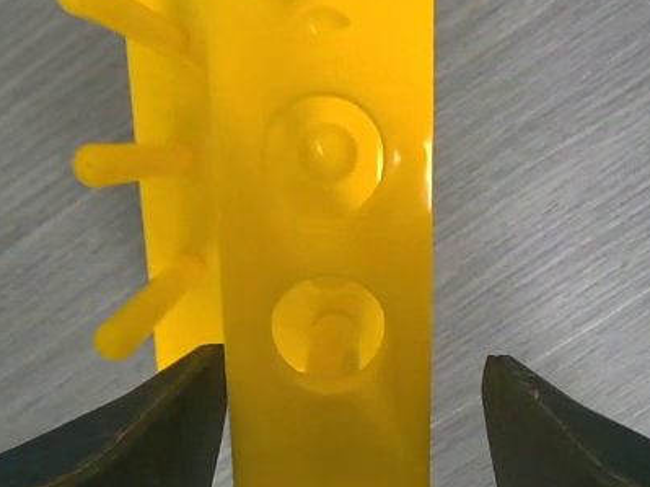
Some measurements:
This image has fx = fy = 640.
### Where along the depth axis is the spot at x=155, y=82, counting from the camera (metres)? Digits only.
0.165

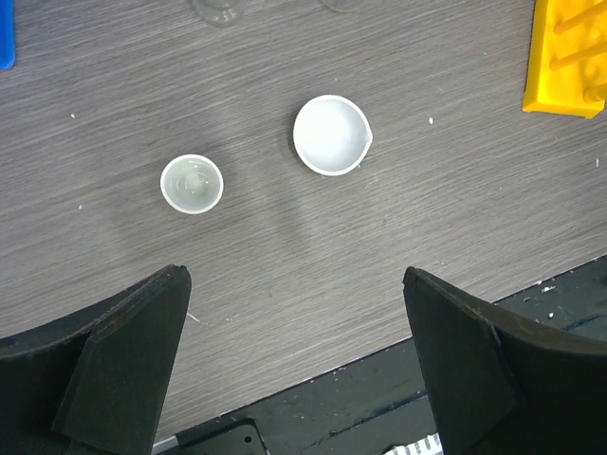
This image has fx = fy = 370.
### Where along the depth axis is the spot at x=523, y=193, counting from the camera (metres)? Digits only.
0.365

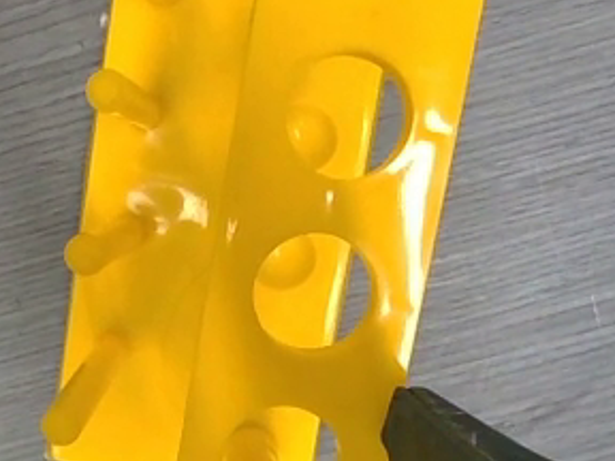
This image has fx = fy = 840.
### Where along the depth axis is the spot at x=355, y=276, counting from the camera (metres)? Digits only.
0.242

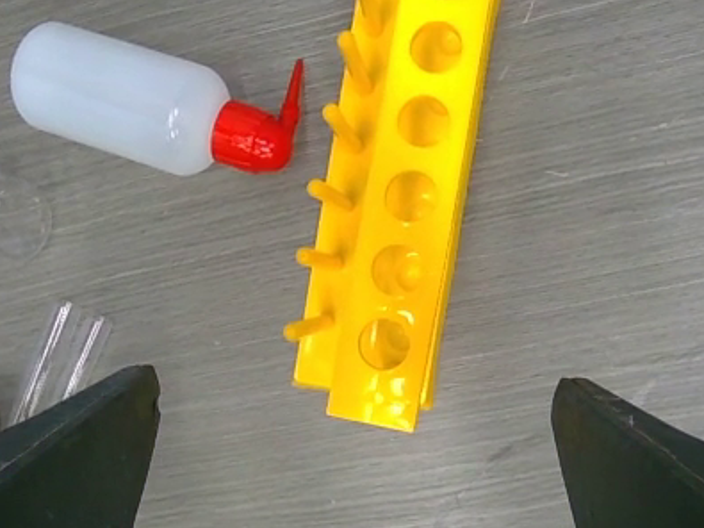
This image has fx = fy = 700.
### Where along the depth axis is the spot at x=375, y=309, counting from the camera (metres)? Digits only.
0.295

